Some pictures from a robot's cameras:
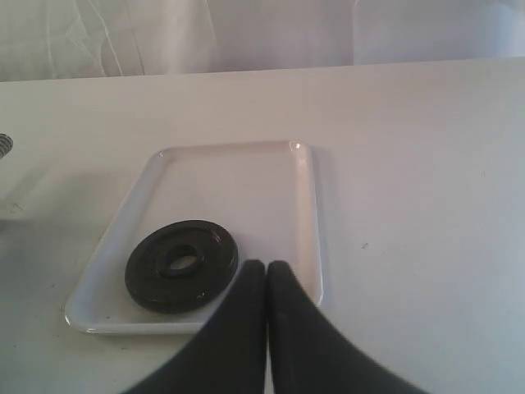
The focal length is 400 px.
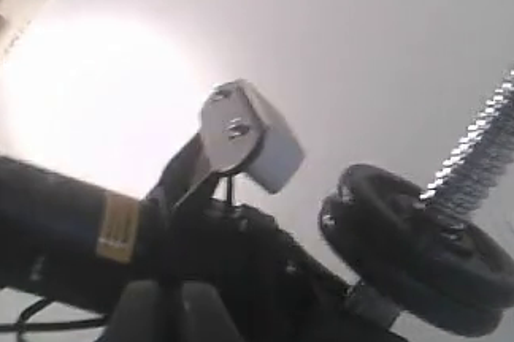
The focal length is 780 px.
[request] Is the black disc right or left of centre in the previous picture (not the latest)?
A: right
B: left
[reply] B: left
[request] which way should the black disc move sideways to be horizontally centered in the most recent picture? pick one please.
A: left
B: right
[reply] A: left
